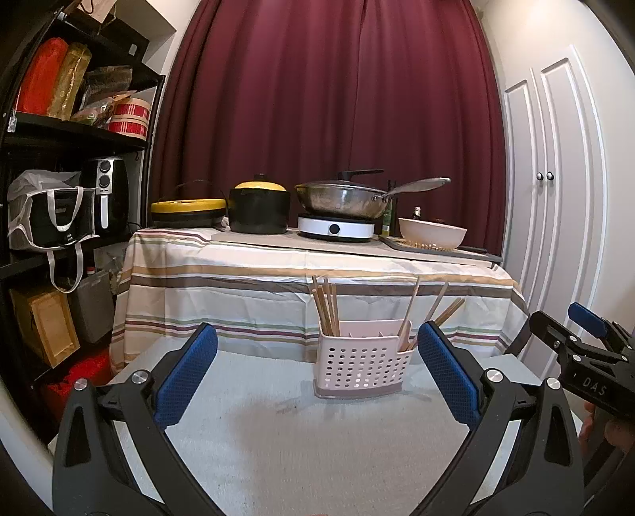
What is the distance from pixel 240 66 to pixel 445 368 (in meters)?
1.378

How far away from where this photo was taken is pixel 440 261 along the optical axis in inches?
25.28

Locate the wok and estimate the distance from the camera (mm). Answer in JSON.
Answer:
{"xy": [341, 199], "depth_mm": 678}

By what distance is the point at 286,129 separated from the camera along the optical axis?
1.040 metres

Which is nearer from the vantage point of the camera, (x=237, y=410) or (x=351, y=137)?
(x=237, y=410)

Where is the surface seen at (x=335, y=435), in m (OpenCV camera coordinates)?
(0.030, 0.297, 0.325)

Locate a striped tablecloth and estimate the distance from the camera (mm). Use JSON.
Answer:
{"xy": [254, 286], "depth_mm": 609}

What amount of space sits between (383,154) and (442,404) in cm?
101.8

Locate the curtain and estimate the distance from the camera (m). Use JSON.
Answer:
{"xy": [326, 99], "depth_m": 1.006}

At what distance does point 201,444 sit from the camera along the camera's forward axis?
262 millimetres

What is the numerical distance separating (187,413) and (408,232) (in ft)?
2.407

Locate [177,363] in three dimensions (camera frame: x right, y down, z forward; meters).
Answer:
(-0.055, 0.042, 0.077)

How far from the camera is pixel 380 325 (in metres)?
0.464

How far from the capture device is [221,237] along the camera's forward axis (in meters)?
0.703

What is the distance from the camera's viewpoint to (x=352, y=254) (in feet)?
2.205

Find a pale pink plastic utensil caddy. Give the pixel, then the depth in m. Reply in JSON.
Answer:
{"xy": [360, 364], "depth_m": 0.409}

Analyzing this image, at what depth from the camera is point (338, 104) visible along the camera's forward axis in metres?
1.013

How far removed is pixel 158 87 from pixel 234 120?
1.435ft

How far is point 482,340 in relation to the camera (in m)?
0.583

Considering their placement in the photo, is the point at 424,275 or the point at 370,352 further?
the point at 424,275

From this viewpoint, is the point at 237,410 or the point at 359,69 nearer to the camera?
the point at 237,410
